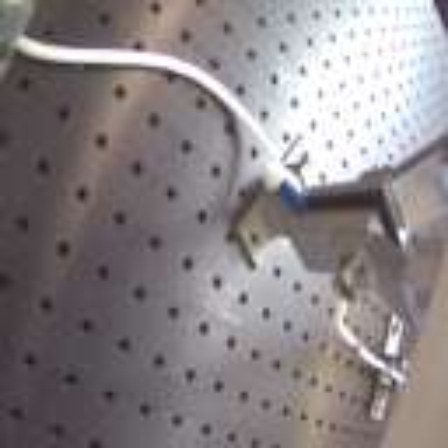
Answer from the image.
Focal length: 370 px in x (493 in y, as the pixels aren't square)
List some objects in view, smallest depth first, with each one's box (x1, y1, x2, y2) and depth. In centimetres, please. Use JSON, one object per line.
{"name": "white cable", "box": [14, 35, 287, 172], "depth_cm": 16.6}
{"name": "white cable", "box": [336, 301, 406, 385], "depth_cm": 32.5}
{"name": "small metal bracket", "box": [368, 315, 406, 420], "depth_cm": 36.3}

